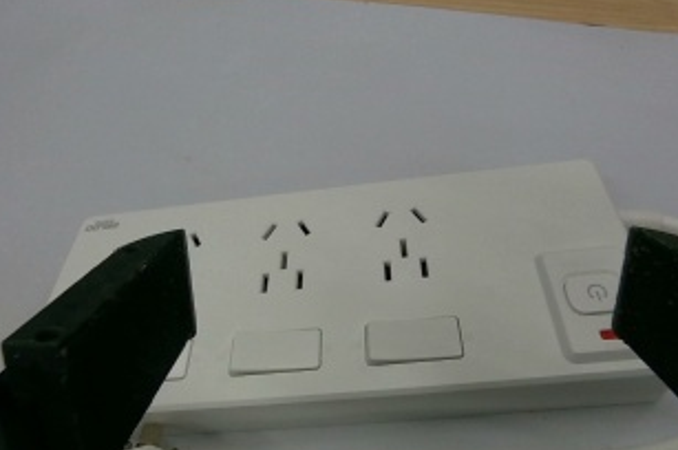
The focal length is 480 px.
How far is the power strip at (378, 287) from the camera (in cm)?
17.6
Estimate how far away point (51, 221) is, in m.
0.244
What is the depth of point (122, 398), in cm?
7.1
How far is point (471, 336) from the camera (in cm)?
14.7
